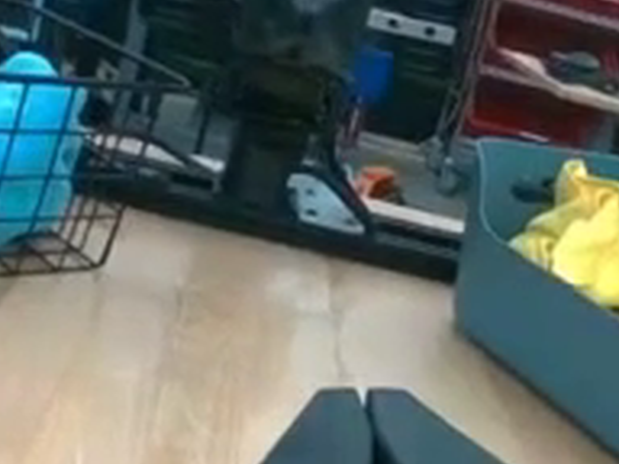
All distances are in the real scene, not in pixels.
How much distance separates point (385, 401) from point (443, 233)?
0.71m

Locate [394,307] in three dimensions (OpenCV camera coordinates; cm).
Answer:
(5.5, 5.0, 68.2)

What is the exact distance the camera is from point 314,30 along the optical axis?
59.5cm

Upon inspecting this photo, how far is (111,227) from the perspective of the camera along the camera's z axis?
68.4 cm

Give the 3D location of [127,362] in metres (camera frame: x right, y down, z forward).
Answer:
(-0.092, 0.065, 0.518)

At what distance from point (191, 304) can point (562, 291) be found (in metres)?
0.21

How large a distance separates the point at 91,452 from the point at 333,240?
1.136ft

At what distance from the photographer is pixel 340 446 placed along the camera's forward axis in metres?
0.09

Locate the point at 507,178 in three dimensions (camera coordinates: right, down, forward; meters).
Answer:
(0.130, -0.035, 0.694)

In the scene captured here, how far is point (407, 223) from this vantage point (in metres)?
0.81

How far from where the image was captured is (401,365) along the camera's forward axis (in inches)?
23.62

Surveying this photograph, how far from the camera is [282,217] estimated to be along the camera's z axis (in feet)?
2.47

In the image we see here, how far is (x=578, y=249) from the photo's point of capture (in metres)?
0.61

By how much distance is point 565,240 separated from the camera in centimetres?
61.3

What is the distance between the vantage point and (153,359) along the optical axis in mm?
526
